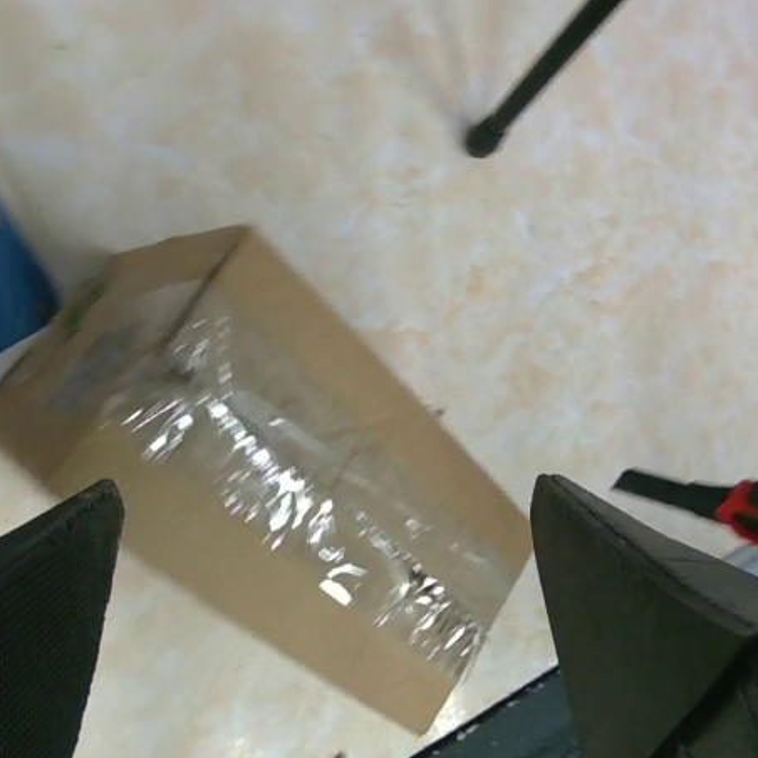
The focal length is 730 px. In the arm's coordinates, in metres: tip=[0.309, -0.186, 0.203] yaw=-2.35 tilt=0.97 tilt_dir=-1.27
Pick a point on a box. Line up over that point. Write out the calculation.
Box: at (197, 389)
Spot straight below the gripper: (199, 457)
Offset right in the picture: about -0.002 m
Offset up in the picture: about 0.019 m
Picture right, in the arm's axes = (cos(yaw), sin(yaw)) = (cos(-2.35), sin(-2.35)) = (-0.703, -0.711)
Picture up, in the arm's axes = (-sin(yaw), cos(yaw)) = (0.711, -0.703)
Move = offset right * picture right + offset up * picture up = -0.002 * (-0.703, -0.711) + 0.019 * (0.711, -0.703) = (0.015, -0.012) m
Target = tip + move = (0.309, -0.186) + (0.015, -0.012) = (0.324, -0.198) m
Distance to move = sqrt(0.015^2 + (-0.012)^2) = 0.019 m
Lined up to begin with (within 0.02 m)? 0.019 < 0.02, so yes
